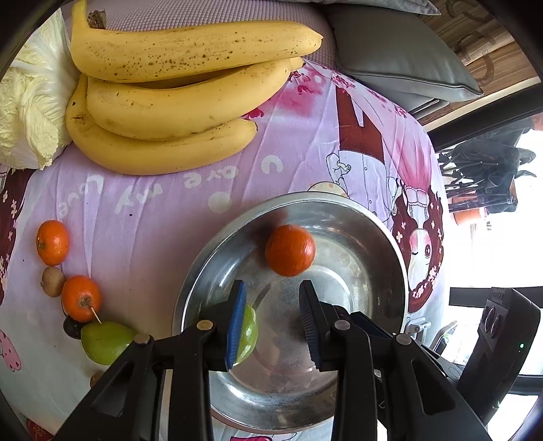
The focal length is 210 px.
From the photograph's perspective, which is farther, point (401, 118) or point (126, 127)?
point (401, 118)

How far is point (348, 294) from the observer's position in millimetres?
203

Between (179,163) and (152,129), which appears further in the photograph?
(179,163)

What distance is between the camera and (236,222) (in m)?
0.14

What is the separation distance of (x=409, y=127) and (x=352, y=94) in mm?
142

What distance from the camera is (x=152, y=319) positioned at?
13.9 cm

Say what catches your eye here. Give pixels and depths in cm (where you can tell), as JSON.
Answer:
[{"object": "orange", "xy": [290, 250], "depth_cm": 15.4}, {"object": "kiwi", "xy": [52, 282]}, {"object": "green fruit", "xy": [248, 334], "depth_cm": 13.6}, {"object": "cabbage", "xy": [32, 105]}]

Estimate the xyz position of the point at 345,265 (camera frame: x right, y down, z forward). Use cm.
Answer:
(7.7, 3.3, 20.2)

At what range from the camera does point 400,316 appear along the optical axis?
0.627 feet

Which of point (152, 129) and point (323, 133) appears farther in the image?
point (323, 133)

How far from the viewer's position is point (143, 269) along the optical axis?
0.462 feet

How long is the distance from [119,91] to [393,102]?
45.3 centimetres

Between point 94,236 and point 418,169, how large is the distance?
429 millimetres

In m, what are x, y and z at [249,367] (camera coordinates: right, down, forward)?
(-0.020, 0.124, 0.162)

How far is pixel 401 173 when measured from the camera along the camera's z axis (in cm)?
25.2

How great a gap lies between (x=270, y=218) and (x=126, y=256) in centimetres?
12.0

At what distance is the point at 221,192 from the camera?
6.60 inches

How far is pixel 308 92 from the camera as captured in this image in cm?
21.4
